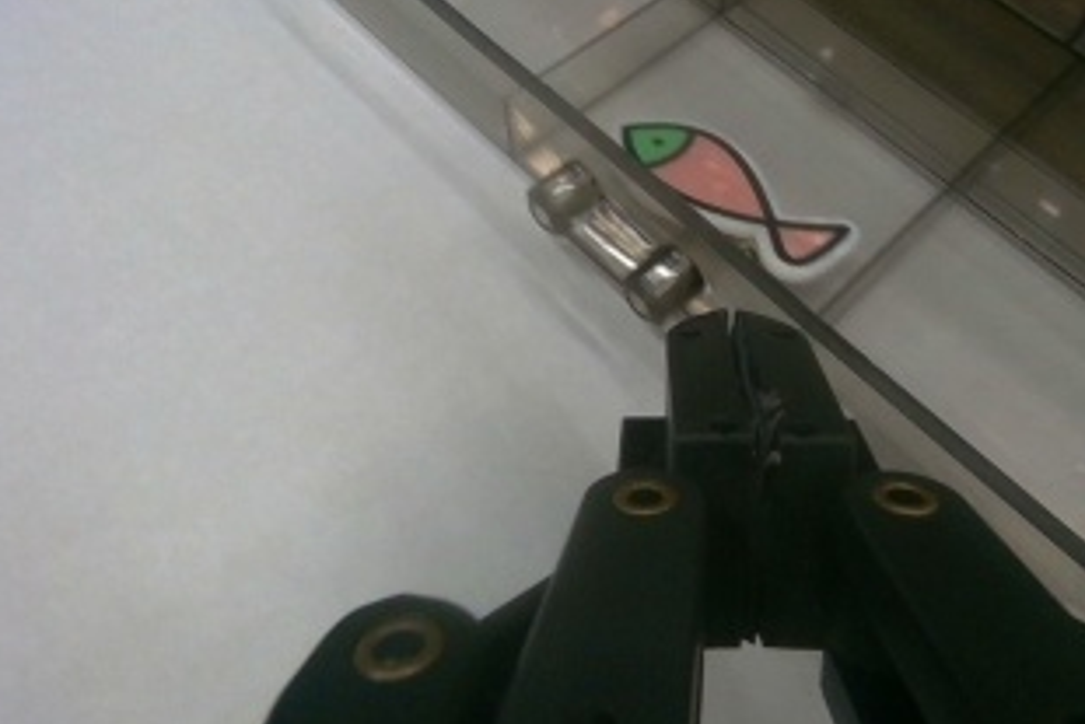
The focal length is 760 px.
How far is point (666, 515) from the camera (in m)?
0.067
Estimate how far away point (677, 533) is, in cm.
6.4
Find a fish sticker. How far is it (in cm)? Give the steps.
Position in the image: (687, 155)
Opposite edges: (635, 124), (826, 254)
Size in the image = √((826 - 635)² + (254 - 124)²) = 231 px
Physical size ≈ 5.0 cm
Distance = focal length × physical size / size in the image = 760 × 5.0 / 231 = 16.5 cm
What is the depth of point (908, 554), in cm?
6.2
